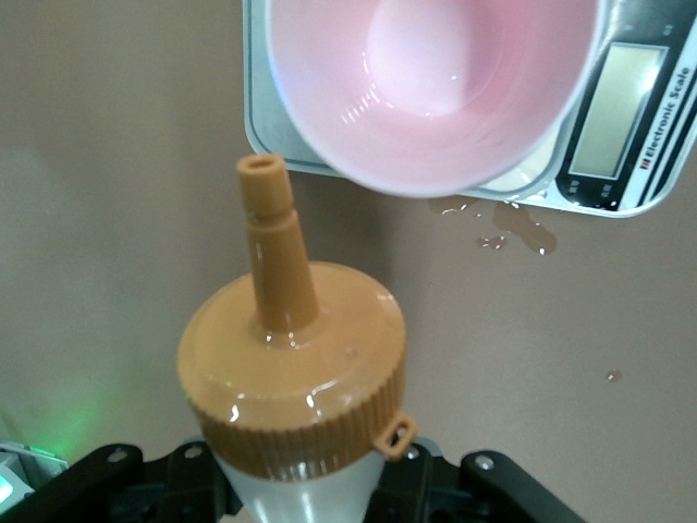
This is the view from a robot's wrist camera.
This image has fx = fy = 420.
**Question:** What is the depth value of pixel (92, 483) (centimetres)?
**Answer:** The camera is 9.9 centimetres from pixel (92, 483).

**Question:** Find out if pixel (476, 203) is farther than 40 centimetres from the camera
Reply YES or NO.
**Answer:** NO

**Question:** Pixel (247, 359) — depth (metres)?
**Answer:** It's 0.089 metres away.

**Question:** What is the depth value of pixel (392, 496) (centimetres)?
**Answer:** Roughly 9.2 centimetres from the viewpoint.

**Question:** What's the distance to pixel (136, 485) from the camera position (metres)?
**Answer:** Estimated at 0.102 metres.

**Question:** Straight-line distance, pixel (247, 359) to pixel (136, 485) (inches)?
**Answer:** I'd say 1.9 inches.

